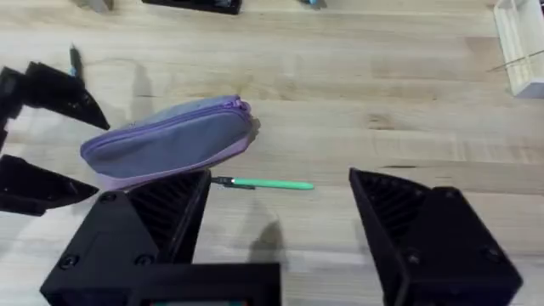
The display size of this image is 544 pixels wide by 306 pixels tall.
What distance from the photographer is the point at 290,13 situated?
56.0 centimetres

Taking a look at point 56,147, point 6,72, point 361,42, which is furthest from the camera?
point 361,42

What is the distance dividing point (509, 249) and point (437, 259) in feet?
1.311

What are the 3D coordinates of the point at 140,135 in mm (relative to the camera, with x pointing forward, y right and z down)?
(375, -163, -16)

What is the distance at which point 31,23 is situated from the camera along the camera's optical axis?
0.565 m

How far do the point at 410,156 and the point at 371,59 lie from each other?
0.579 feet

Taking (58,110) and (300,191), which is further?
(300,191)

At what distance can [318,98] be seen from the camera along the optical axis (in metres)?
0.494

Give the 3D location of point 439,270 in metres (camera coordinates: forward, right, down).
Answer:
(0.101, 0.054, 0.040)

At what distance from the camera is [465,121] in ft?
1.552

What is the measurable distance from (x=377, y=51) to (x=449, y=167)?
221 mm

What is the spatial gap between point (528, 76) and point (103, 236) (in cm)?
58.5

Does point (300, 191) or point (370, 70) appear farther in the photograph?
point (370, 70)

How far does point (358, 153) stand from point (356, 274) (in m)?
0.167

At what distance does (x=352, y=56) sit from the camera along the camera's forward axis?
52.2cm

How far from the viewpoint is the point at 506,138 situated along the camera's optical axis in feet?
1.509

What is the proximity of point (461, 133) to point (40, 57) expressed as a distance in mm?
702

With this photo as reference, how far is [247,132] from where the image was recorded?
1.436 feet

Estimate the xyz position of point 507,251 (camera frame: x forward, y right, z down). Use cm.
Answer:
(40.2, 30.0, 13.3)

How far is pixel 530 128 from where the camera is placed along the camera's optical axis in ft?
1.527

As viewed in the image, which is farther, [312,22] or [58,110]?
[312,22]

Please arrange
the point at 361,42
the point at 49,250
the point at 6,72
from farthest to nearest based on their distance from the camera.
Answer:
1. the point at 361,42
2. the point at 49,250
3. the point at 6,72

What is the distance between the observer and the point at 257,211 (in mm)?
430
